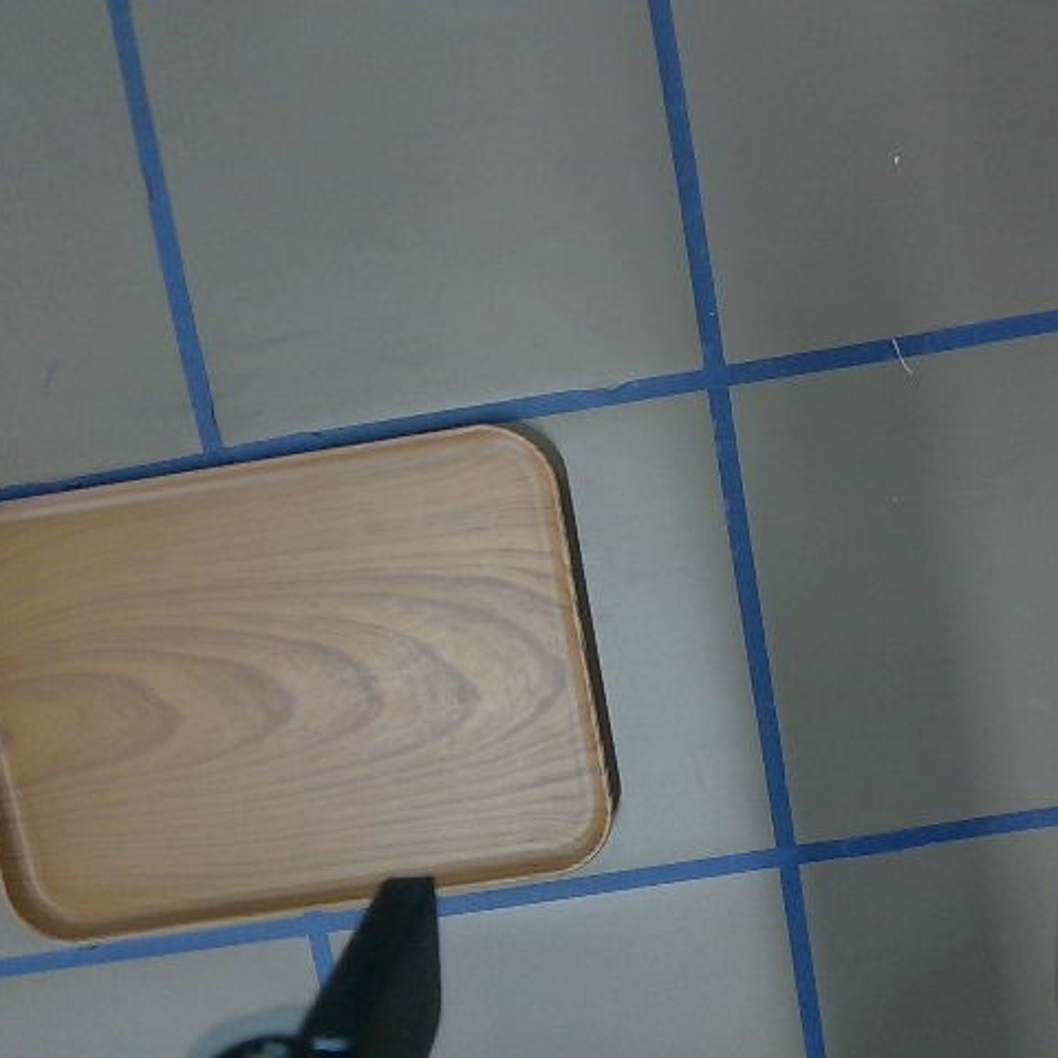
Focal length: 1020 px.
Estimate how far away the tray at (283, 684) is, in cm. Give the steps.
Actual span ~ 22.4 cm
Opposite edges: (243, 465), (314, 907)
Span in the image = sqrt((314 - 243)**2 + (907 - 465)**2) = 448 px
Distance = focal length * actual span / span in the image = 1020 * 22.4 / 448 = 51.0 cm
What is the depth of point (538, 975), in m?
0.520
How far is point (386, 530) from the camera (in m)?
0.487
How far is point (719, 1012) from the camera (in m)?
0.521
